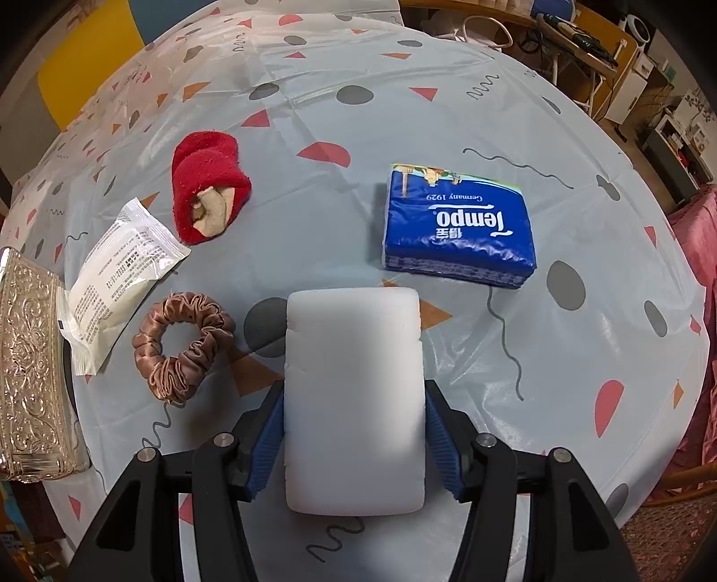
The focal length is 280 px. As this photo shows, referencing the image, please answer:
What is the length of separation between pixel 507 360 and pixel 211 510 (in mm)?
134

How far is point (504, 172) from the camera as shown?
0.487 feet

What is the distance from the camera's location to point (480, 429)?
4.38 inches

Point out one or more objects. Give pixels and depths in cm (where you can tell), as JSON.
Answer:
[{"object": "brown scrunchie", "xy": [182, 345]}, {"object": "counter", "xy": [448, 112], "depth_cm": 16.8}, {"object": "red cloth", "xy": [206, 188], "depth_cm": 12.6}, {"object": "crinkly white packet", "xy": [117, 278], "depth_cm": 12.3}, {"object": "white foam", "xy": [354, 403], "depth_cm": 10.1}]

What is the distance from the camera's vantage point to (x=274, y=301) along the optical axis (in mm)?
136

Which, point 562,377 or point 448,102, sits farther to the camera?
point 448,102

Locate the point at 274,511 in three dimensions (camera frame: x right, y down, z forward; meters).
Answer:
(-0.039, 0.098, 0.106)

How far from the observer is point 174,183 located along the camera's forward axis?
13.4cm

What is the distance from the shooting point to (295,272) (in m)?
0.139

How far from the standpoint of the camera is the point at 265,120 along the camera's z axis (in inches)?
6.98

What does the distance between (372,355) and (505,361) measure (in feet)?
0.226

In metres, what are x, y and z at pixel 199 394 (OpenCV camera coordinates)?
(-0.082, 0.043, 0.126)

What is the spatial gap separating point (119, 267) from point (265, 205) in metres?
0.104

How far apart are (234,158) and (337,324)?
14.3cm

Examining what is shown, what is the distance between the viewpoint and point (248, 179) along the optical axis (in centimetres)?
14.8

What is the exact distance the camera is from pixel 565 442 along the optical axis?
0.102m

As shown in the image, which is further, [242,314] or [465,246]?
[242,314]

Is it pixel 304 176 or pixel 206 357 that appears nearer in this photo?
pixel 206 357
